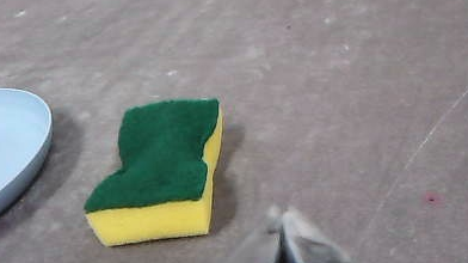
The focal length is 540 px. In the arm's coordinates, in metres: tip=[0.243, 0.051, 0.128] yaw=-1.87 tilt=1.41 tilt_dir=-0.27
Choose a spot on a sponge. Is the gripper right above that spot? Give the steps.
Sponge: at (158, 197)
Going straight down, the gripper lands: below the picture
Gap right in the picture ≈ -0.078 m
Gap up in the picture ≈ 0.128 m
Picture right, in the arm's axes = (cos(yaw), sin(yaw)) = (cos(-1.87), sin(-1.87)) = (-0.295, -0.956)
Picture up, in the arm's axes = (-sin(yaw), cos(yaw)) = (0.956, -0.295)
Move = gap right × picture right + gap up × picture up = -0.078 × (-0.295, -0.956) + 0.128 × (0.956, -0.295) = (0.145, 0.037) m
Target = tip + move = (0.243, 0.051) + (0.145, 0.037) = (0.388, 0.088) m
Distance to move = √(0.145² + 0.037²) = 0.150 m
Lined up (within 0.02 m)? 0.150 ≥ 0.02, so no
